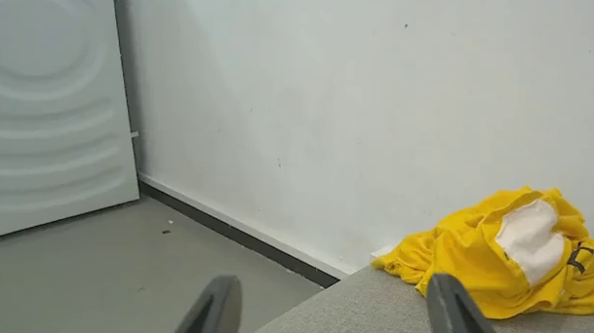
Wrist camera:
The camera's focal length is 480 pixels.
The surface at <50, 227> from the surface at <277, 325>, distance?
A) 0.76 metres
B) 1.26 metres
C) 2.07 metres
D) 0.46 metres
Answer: B) 1.26 metres
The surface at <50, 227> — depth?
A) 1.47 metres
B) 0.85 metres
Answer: A) 1.47 metres
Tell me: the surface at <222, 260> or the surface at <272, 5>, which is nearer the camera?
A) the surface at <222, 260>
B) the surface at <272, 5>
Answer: B) the surface at <272, 5>
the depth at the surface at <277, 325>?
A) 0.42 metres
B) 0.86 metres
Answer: A) 0.42 metres
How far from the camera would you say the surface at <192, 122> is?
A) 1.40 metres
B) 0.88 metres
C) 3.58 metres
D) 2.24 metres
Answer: A) 1.40 metres
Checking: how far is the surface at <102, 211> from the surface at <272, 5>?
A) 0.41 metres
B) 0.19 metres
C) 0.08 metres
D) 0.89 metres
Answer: D) 0.89 metres
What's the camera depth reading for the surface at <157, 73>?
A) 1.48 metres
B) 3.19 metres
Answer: A) 1.48 metres
